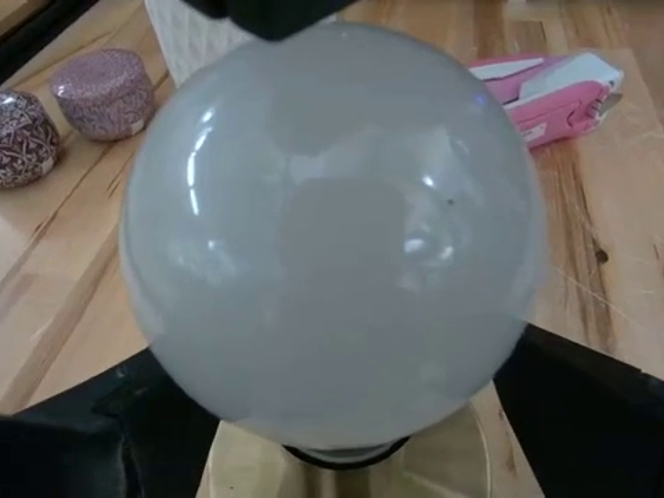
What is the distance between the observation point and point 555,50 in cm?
34.6

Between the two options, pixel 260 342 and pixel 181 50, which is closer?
pixel 260 342

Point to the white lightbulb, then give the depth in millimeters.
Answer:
(329, 237), 60 millimeters

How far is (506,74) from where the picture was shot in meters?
0.27

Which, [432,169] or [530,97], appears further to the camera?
[530,97]

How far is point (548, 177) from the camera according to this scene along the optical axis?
0.26 m

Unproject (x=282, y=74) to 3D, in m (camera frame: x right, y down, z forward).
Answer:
(-0.007, -0.025, 0.065)

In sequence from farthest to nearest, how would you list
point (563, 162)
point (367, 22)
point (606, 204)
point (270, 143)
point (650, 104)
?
point (367, 22)
point (650, 104)
point (563, 162)
point (606, 204)
point (270, 143)

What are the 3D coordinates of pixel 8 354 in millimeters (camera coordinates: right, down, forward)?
(-151, 50, 199)

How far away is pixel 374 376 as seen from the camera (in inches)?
2.53

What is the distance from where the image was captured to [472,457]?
0.541 ft

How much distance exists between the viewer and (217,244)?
6.1 centimetres

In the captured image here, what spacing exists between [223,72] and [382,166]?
0.095 feet

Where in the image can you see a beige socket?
(342,469)

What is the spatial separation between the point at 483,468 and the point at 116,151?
27.7 centimetres

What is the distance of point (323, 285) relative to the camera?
0.06 metres

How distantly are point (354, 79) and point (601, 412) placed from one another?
6.3 cm

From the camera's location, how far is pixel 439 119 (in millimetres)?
65

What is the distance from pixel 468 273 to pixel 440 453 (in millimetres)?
127
